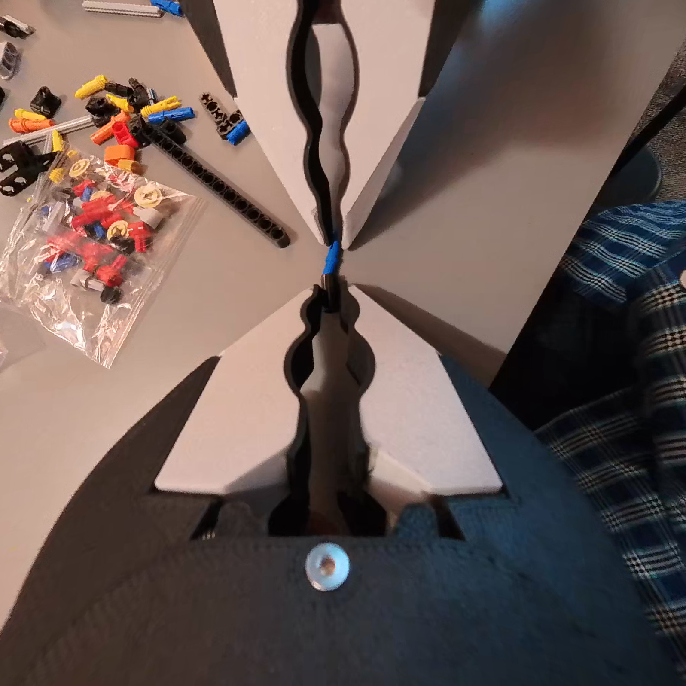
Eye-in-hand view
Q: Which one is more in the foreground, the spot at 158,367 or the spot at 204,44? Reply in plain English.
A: In this photo, of the spot at 158,367 and the spot at 204,44, the one closer to the camera is the spot at 204,44.
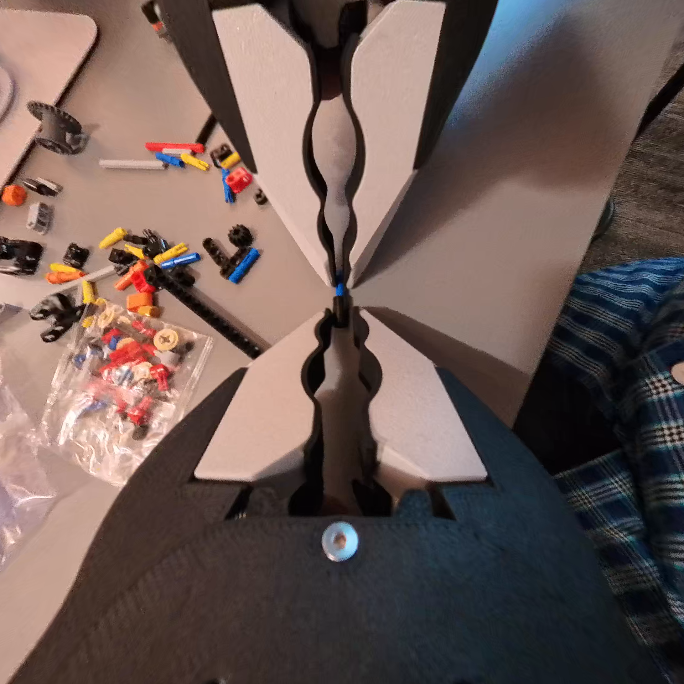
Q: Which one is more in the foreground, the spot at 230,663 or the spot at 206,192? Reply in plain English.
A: In this photo, of the spot at 230,663 and the spot at 206,192, the one closer to the camera is the spot at 230,663.
